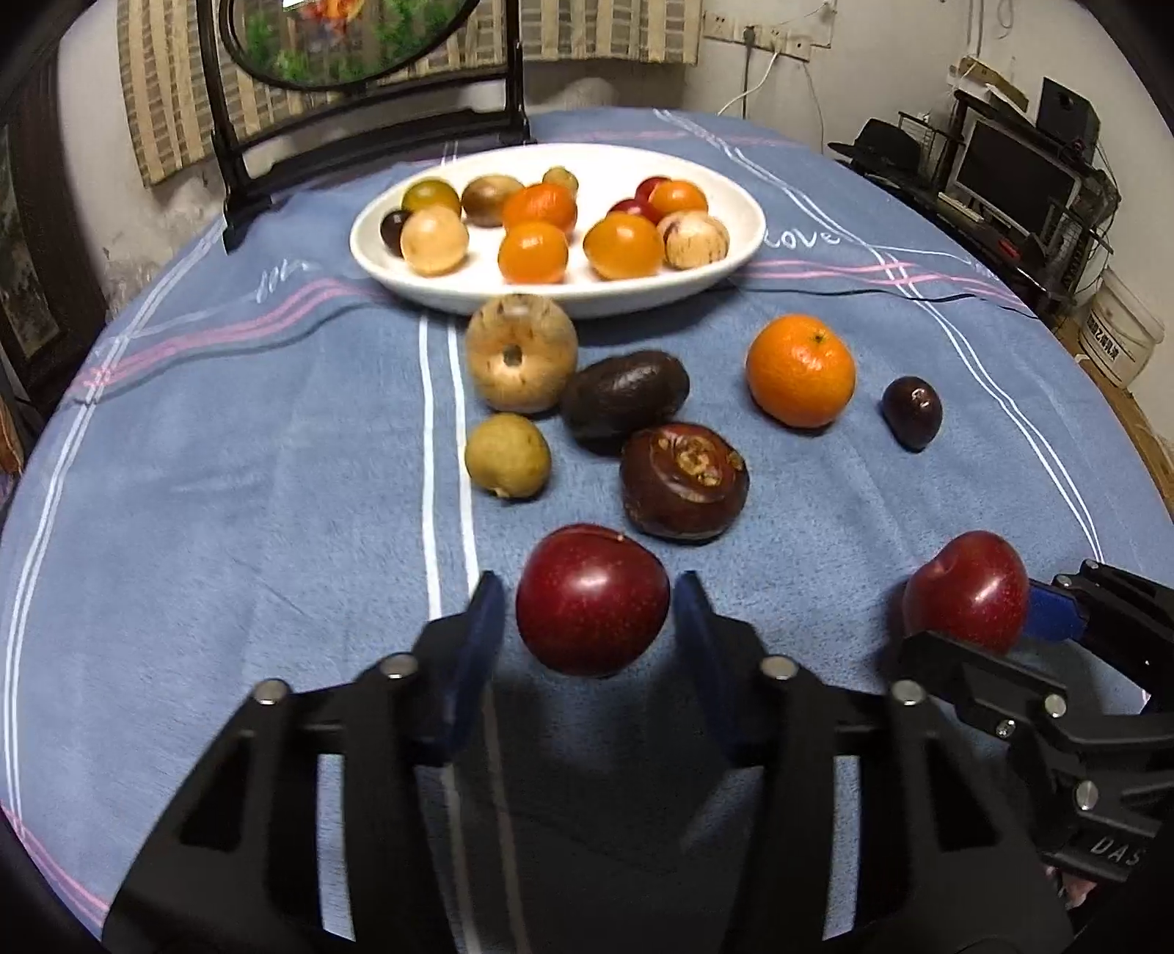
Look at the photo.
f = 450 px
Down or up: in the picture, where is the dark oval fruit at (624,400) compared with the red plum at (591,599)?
Up
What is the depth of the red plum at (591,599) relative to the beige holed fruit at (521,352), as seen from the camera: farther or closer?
Closer
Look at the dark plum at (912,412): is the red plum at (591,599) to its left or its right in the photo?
Left
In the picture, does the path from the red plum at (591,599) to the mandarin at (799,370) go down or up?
Up
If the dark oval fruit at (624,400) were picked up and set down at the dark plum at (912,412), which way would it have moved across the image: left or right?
Right
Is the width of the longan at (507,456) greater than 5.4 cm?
No
